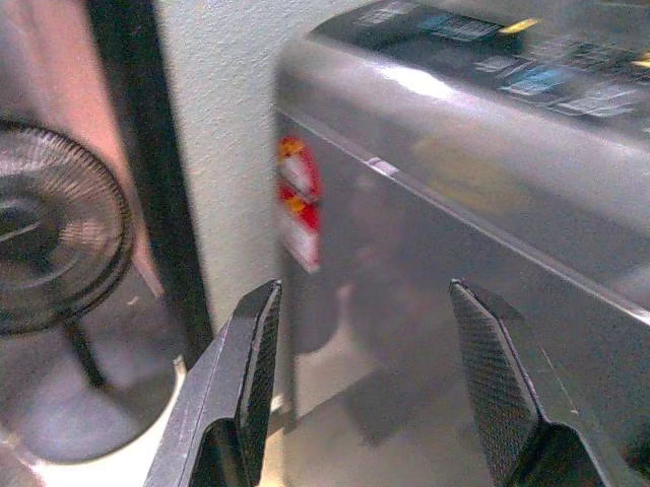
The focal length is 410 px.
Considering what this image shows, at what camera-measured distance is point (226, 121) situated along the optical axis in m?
0.442

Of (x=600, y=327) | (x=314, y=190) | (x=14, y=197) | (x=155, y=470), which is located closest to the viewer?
(x=155, y=470)

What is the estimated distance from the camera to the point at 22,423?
2.691 feet

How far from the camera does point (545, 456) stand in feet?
0.226

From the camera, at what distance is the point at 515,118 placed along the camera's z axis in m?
0.199

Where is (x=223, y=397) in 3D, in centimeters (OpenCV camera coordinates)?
(-1.7, 2.7, 6.9)

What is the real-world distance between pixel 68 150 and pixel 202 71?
0.322 m

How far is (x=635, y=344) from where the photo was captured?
0.172 meters

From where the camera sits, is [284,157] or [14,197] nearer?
[284,157]

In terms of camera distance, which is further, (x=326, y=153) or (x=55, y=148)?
(x=55, y=148)

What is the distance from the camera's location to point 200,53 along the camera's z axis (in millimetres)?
398

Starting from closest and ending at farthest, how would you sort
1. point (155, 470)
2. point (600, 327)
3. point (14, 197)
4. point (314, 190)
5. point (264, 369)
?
1. point (155, 470)
2. point (264, 369)
3. point (600, 327)
4. point (314, 190)
5. point (14, 197)

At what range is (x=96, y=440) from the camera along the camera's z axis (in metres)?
0.792

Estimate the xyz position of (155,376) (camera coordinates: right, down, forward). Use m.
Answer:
(-0.345, 0.281, 0.835)

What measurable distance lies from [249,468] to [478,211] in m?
0.181

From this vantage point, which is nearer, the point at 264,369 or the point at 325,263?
the point at 264,369

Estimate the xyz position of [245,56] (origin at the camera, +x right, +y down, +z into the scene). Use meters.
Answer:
(-0.080, -0.182, 0.408)

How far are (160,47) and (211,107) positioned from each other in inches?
2.79

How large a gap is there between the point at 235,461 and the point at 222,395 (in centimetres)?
1.1

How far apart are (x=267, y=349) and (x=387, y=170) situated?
19.5cm

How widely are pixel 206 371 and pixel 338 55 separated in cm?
27.1

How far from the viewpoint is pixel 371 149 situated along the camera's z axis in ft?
0.892

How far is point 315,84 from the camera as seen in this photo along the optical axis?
12.04 inches
